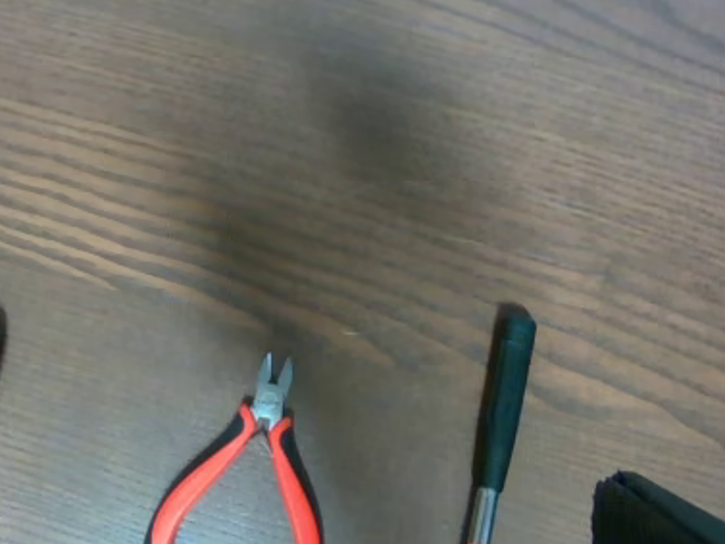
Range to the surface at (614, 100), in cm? 35.5 cm
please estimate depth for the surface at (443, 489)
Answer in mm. 286 mm
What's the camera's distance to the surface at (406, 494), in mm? 282 mm
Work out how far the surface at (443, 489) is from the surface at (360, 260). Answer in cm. 11.2 cm
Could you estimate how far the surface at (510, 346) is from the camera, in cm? 29.9 cm
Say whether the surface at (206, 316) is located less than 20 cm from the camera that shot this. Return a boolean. false
